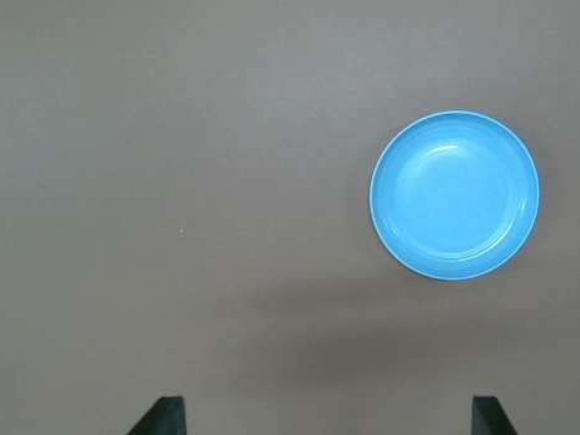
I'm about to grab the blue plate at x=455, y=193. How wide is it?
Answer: 19.6 cm
